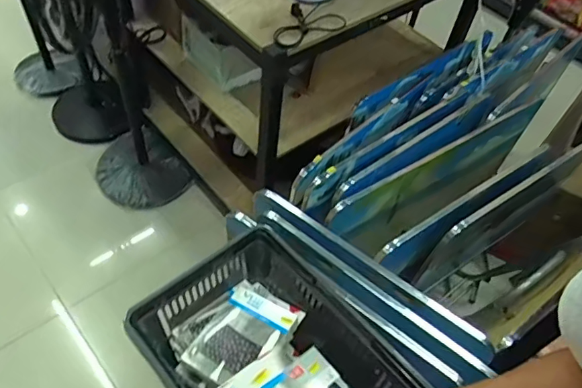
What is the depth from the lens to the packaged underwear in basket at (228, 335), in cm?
91.2
